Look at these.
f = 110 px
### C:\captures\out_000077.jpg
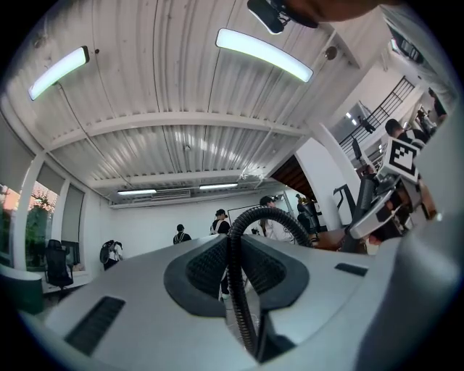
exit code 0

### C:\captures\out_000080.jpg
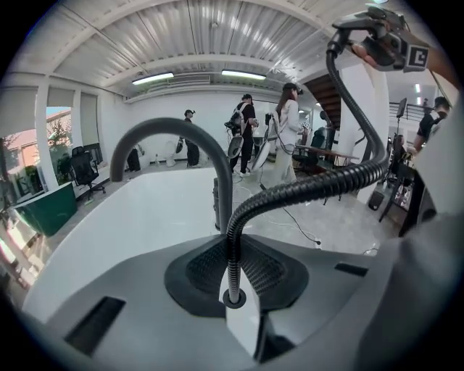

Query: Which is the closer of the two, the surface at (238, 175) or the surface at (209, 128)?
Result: the surface at (238, 175)
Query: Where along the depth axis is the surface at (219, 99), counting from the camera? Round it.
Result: approx. 323 cm
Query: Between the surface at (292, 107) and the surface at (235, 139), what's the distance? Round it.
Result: approx. 112 cm
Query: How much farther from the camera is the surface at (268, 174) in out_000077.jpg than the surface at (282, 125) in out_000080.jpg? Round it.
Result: 235 cm
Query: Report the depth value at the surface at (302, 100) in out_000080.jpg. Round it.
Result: approx. 326 cm
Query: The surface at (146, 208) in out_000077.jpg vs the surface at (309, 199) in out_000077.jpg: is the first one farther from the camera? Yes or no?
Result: no
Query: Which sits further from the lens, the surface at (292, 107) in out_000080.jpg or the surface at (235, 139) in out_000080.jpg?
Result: the surface at (235, 139) in out_000080.jpg
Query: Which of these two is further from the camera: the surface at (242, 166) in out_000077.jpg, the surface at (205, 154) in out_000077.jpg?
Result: the surface at (242, 166) in out_000077.jpg
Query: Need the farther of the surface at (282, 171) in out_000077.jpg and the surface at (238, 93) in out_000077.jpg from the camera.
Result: the surface at (282, 171) in out_000077.jpg
